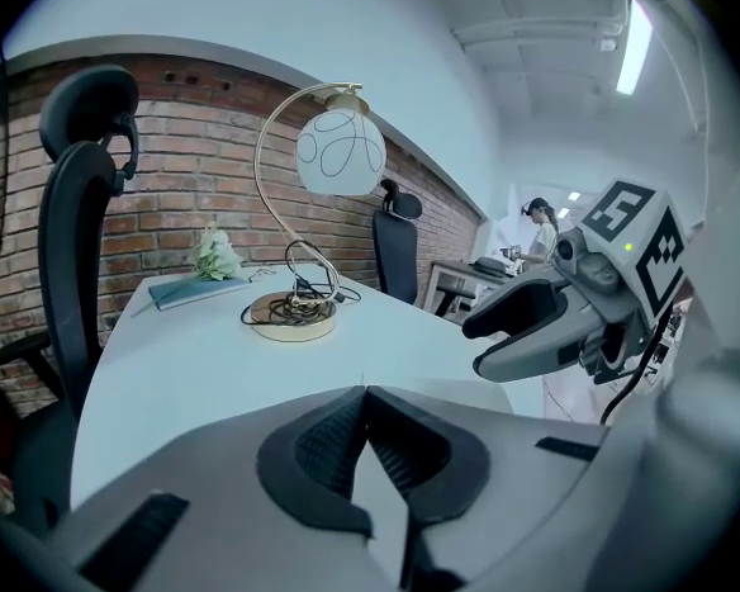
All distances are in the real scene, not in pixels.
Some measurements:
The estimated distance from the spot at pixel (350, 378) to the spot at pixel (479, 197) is 237.6 cm.
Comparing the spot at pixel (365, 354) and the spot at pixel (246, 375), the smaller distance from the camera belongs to the spot at pixel (246, 375).
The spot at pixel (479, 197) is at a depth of 183.5 cm.
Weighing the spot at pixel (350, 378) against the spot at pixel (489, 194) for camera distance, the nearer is the spot at pixel (350, 378).
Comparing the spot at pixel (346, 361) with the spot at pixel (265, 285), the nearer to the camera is the spot at pixel (346, 361).
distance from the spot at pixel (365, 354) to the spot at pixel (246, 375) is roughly 15.8 cm
